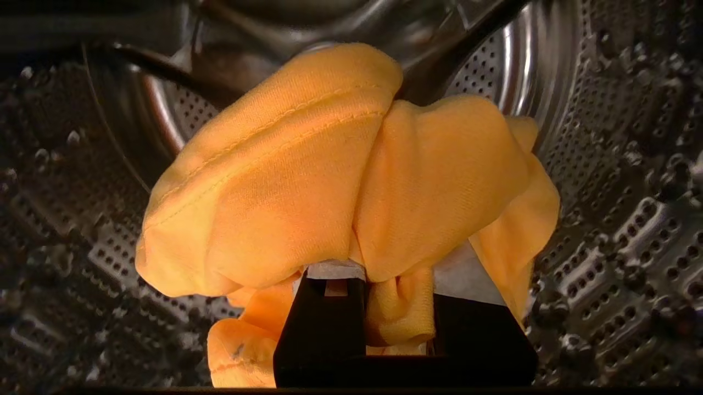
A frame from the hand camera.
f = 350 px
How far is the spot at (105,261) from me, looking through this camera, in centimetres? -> Around 38.6 centimetres
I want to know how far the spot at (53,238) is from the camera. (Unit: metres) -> Around 0.347 metres
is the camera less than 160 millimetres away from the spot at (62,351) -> Nope
